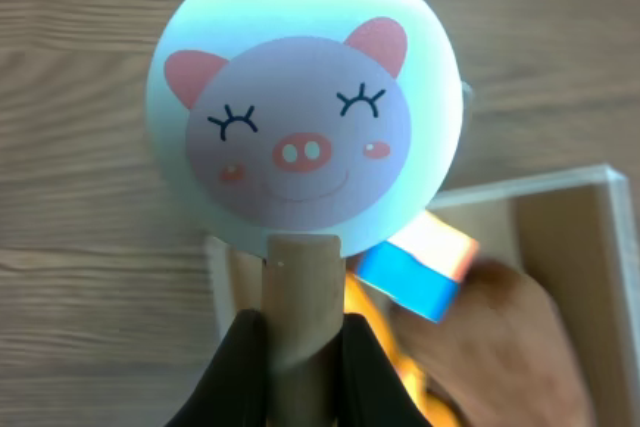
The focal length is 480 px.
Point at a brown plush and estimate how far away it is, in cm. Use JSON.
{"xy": [495, 354], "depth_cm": 24.9}
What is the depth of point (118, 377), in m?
0.296
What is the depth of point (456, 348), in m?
0.253
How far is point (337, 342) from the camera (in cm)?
8.4
